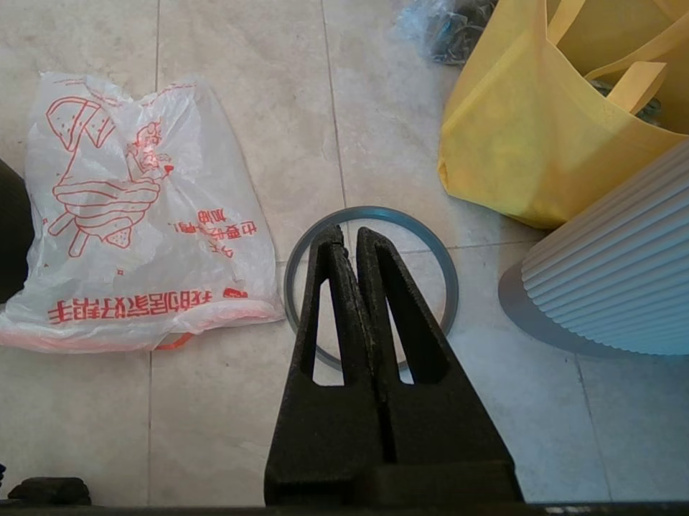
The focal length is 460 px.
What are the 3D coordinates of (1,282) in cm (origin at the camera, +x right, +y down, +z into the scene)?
(-48.9, 3.5, 61.8)

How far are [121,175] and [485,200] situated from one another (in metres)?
0.521

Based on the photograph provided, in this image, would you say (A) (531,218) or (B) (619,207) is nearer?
(B) (619,207)

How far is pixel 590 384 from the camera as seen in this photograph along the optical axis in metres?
0.681

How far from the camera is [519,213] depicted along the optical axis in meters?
0.664

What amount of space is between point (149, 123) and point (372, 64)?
40.2 cm

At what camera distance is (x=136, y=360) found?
642 mm

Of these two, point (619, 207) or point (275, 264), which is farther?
point (275, 264)

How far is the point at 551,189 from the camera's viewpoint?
1.933 feet

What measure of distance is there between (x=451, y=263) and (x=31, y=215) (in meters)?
0.618

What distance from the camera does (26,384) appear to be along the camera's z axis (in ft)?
2.041

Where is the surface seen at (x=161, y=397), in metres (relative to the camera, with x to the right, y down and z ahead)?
(-0.259, 0.197, 0.630)

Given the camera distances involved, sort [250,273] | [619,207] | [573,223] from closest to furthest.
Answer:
[619,207], [573,223], [250,273]

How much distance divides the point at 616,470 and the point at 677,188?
1.502 feet

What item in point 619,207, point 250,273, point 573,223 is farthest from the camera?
point 250,273

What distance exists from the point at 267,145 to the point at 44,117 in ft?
1.075

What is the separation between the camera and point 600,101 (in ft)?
1.394

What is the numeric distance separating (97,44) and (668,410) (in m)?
1.104

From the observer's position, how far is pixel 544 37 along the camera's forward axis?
43.3cm

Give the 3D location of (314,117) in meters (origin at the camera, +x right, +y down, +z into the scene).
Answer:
(-0.053, -0.239, 0.782)

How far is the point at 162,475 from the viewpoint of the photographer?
60.2 cm

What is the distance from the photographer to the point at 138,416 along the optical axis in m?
0.621

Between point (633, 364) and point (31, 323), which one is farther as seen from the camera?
point (633, 364)
